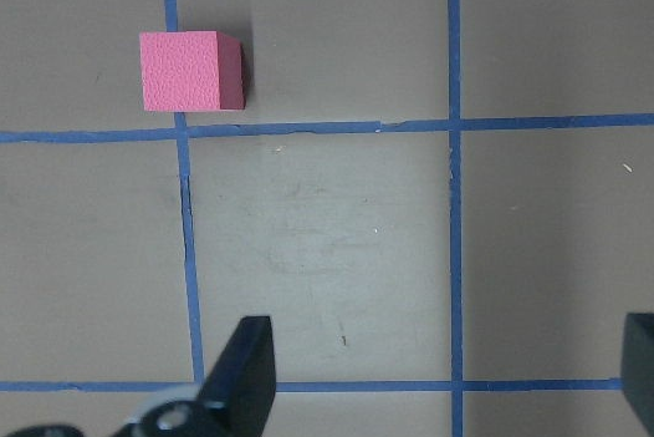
Q: Could you tell me the side and height adjustment to line the gripper up with the pinkish-red block?
(A) left: 18.3 cm and down: 6.3 cm (B) right: 18.3 cm and down: 6.3 cm (C) right: 18.3 cm and up: 6.3 cm (D) left: 18.3 cm and up: 6.3 cm
A: D
Q: How far forward of the tool tip is the pinkish-red block, along the tool axis?
(A) 3.5 cm (B) 14.7 cm (C) 7.2 cm (D) 30.0 cm
A: D
